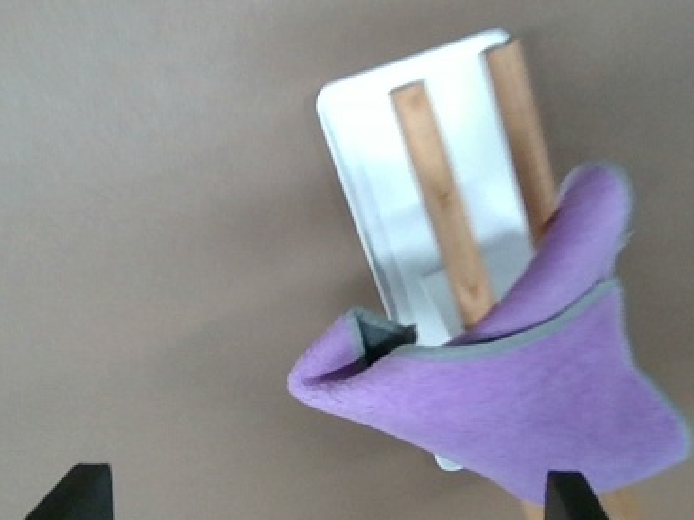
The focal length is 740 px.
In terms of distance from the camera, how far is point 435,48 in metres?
0.37

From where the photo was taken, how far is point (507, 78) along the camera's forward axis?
28.2 centimetres

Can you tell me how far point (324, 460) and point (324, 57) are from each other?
235 mm

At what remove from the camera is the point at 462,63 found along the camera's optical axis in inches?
14.63

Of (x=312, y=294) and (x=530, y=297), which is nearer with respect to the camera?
(x=530, y=297)

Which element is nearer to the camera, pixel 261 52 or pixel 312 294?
pixel 261 52

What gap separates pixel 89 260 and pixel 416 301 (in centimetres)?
18.1

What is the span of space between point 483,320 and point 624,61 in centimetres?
19.0

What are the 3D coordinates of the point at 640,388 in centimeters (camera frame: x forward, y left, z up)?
(31.3, -12.7, -5.6)

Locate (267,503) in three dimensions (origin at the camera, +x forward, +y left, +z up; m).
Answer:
(0.452, 0.048, -0.148)

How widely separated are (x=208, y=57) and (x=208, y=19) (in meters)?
0.02

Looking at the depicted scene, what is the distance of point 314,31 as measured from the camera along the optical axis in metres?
0.37

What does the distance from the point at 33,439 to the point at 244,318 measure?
0.14 metres

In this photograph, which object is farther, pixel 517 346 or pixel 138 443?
pixel 138 443

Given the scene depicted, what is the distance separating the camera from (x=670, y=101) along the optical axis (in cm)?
39.0

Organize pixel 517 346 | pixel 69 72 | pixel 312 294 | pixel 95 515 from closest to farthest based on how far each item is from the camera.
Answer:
pixel 95 515 → pixel 517 346 → pixel 69 72 → pixel 312 294

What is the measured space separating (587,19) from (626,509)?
24.8 centimetres

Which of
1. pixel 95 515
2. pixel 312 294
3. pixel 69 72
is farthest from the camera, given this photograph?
pixel 312 294

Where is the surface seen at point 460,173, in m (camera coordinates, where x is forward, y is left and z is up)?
(0.391, -0.061, 0.047)

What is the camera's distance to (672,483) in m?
0.46

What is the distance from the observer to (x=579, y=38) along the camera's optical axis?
378 millimetres

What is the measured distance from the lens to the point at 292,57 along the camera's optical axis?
0.38m

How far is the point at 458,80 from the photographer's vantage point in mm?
375
